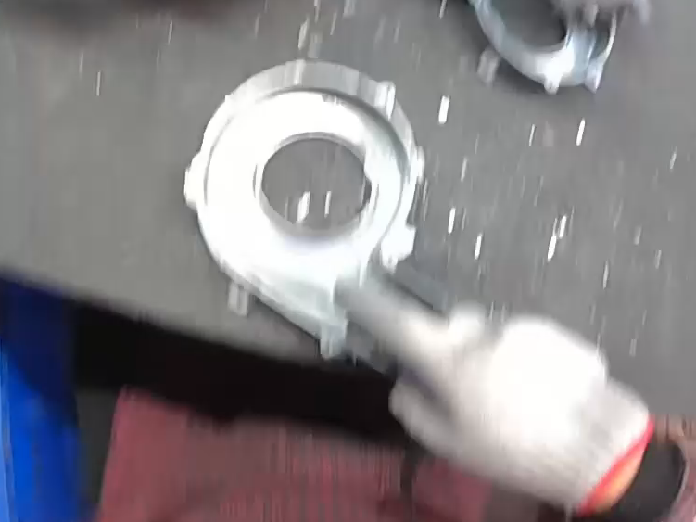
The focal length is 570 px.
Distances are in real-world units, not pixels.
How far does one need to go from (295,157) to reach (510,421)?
0.755 feet

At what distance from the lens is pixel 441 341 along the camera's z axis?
304 millimetres

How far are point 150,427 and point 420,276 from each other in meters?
0.312

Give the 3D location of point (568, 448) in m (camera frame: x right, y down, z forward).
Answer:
(0.111, 0.096, 0.262)

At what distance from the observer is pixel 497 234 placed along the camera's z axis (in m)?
0.424

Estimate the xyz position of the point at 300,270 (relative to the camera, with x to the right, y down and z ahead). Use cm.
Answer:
(-3.3, 0.6, 39.7)

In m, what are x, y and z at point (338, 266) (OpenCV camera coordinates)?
(-0.007, 0.004, 0.397)

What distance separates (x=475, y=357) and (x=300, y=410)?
11.60 inches

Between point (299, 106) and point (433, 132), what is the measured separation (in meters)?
0.103

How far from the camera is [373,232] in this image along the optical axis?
0.401 metres

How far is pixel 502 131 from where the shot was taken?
0.431 meters

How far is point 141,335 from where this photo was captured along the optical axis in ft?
1.843

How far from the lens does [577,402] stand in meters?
0.272

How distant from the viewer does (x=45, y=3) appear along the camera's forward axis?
37.3 cm

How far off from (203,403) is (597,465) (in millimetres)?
393

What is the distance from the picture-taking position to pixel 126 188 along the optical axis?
38.1cm

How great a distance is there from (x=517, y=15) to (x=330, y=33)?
18.7cm

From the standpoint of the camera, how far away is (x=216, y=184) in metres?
0.381
